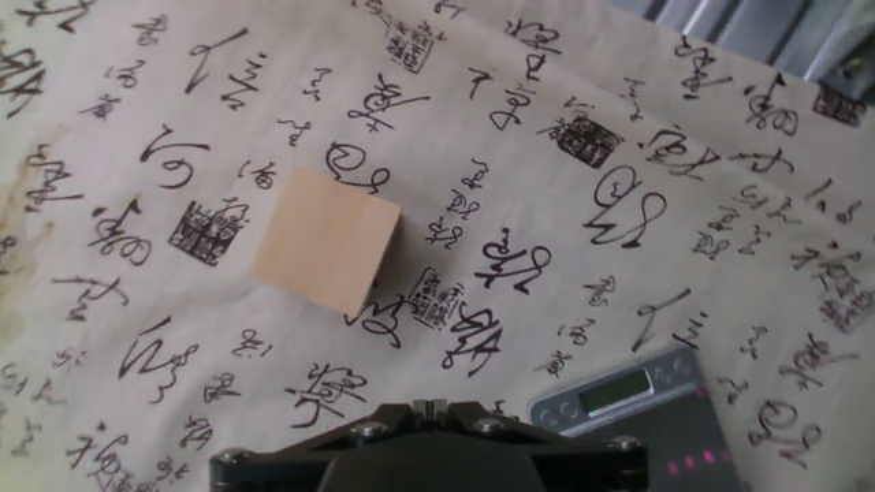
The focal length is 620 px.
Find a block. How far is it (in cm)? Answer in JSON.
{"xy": [326, 245], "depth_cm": 31.4}
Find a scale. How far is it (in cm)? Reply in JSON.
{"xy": [632, 397], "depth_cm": 35.2}
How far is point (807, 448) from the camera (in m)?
0.36
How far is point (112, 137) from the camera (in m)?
0.38
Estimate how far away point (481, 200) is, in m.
0.37
